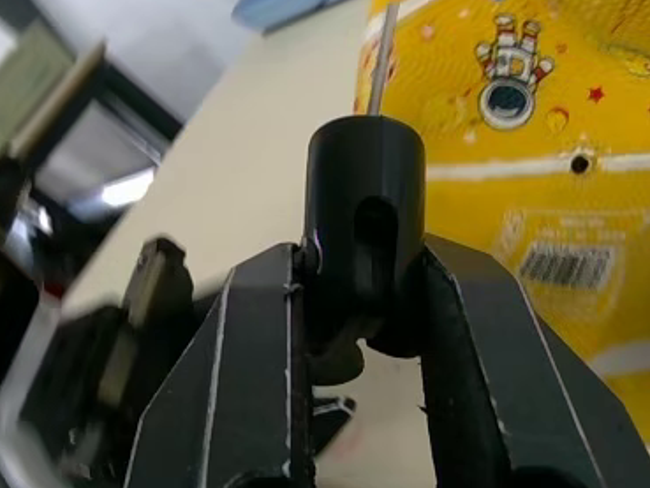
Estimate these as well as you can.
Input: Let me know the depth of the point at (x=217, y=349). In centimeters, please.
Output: 7.3 cm
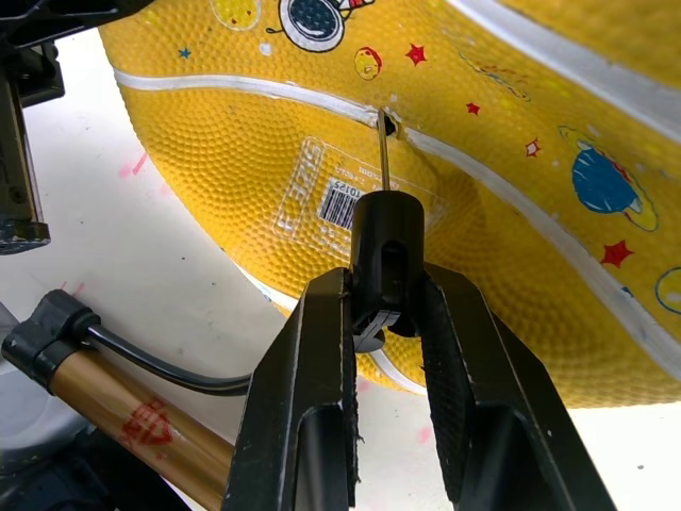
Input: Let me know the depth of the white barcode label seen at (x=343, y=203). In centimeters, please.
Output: 13.2 cm
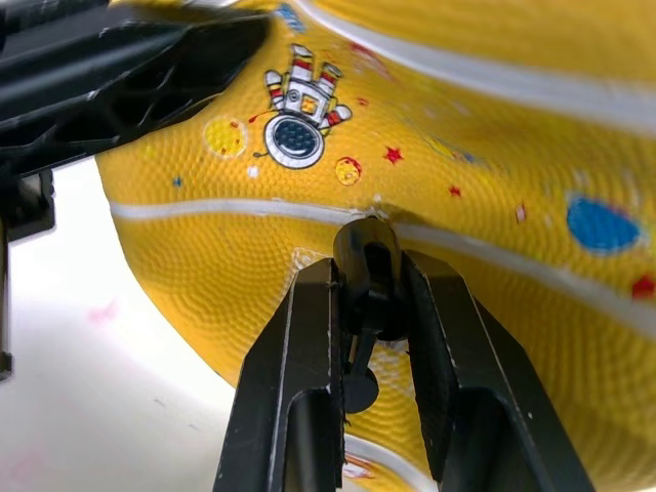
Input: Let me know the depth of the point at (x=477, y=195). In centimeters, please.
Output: 8.9 cm
